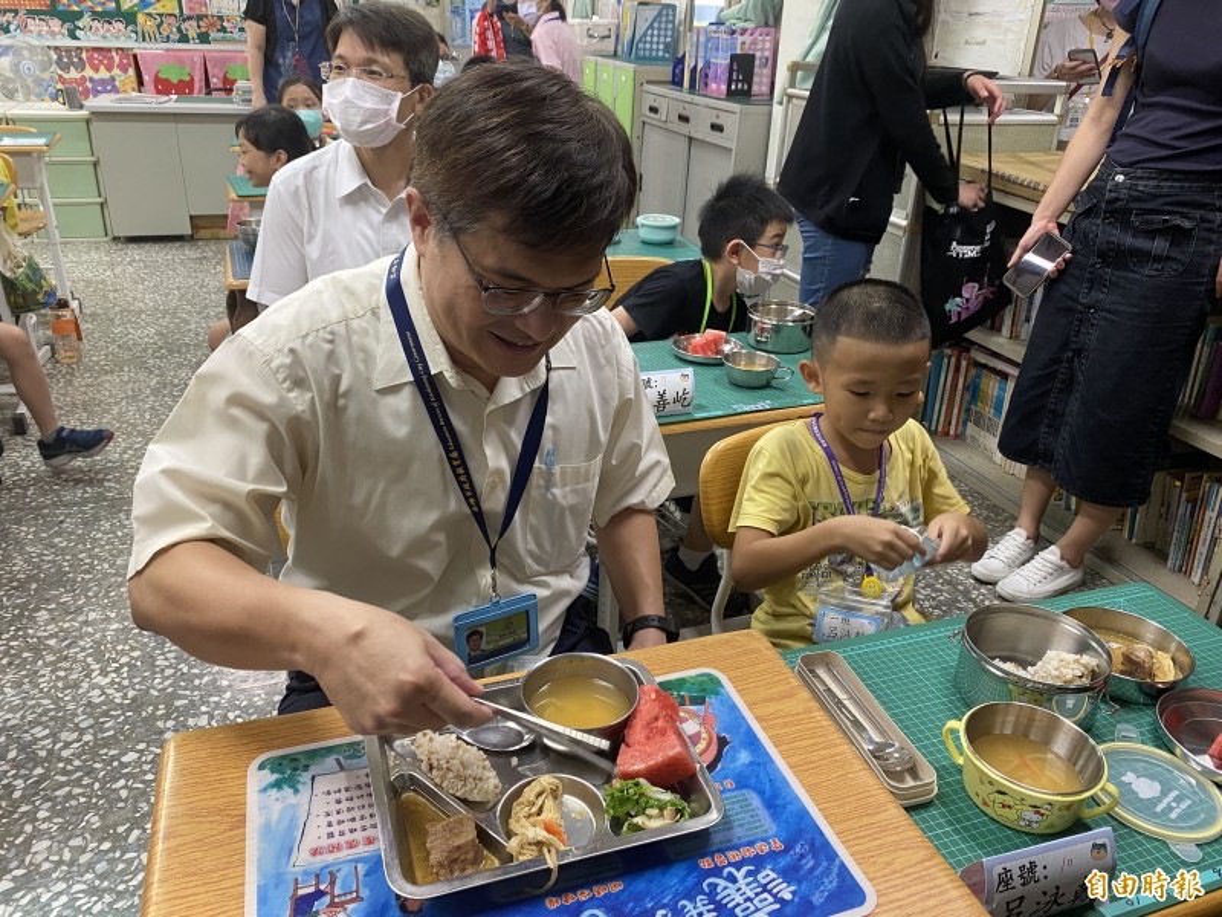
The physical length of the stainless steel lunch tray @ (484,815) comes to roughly 0.31 m.
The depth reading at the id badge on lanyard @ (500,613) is 1.41 m.
